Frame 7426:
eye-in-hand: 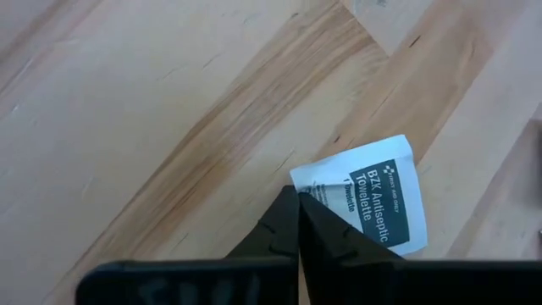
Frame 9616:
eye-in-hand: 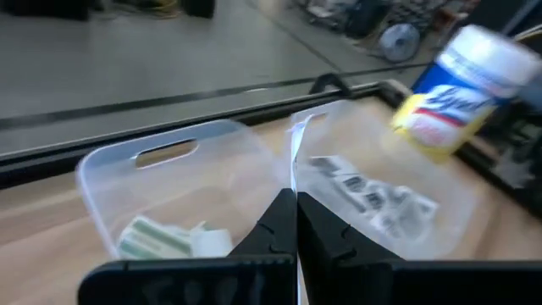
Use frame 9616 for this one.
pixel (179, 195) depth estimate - 27.7 cm
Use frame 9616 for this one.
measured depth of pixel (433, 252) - 30.7 cm
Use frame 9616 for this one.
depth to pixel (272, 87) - 237.9 cm
